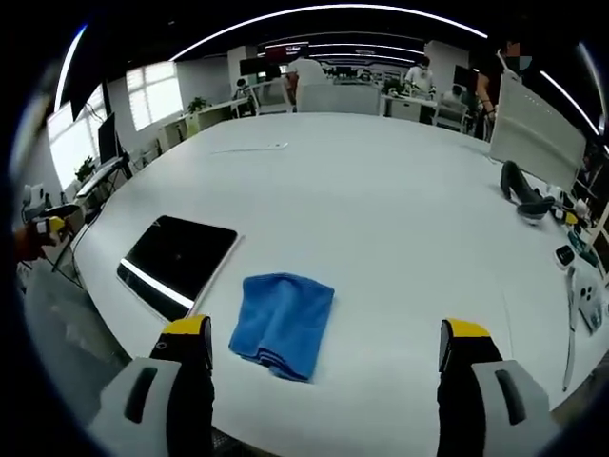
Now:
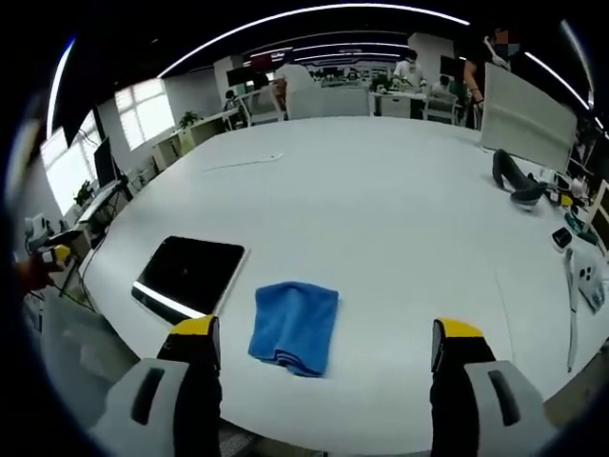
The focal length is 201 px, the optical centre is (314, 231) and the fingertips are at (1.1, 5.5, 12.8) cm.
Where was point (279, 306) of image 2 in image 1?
[268, 298]
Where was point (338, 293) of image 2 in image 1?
[333, 290]
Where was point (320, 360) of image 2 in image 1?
[308, 362]
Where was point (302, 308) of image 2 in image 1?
[294, 303]
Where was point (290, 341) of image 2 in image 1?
[276, 338]
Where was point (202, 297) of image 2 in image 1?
[187, 281]
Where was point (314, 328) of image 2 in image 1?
[304, 326]
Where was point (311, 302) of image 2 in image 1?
[304, 296]
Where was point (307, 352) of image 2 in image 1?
[294, 353]
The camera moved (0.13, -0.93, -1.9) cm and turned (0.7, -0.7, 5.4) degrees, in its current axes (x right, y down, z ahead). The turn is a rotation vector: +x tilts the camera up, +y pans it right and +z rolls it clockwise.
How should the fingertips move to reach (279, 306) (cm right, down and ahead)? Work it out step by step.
Same point in image 1: (268, 298)
Lens distortion: small
Corrected for the turn = (268, 298) rotated by (-0.7, 0.7, -5.4) degrees = (277, 304)
Parallax in x = 277 − 279 = -2 px, too small to triangulate
Depth ≈ 20.5 cm
Right of the camera ≈ -3.9 cm
Down from the camera ≈ 8.1 cm
From the fingertips = (right, down, depth) − fingertips = (-3.9, 8.1, 20.5) − (1.1, 5.5, 12.8) = (-5.0, 2.6, 7.7) cm
Would the fingertips close on that exact spot? no
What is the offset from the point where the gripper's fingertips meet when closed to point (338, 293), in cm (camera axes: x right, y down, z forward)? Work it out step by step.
Same point in image 1: (333, 290)
Lens distortion: small
Corrected for the turn = (333, 290) rotated by (-0.7, 0.7, -5.4) degrees = (341, 291)
Parallax in x = 341 − 338 = 3 px, too small to triangulate
Depth ≈ 20.5 cm
Right of the camera ≈ 2.5 cm
Down from the camera ≈ 6.6 cm
From the fingertips = (right, down, depth) − fingertips = (2.5, 6.6, 20.5) − (1.1, 5.5, 12.8) = (1.4, 1.1, 7.7) cm
Would the fingertips close on that exact spot? no
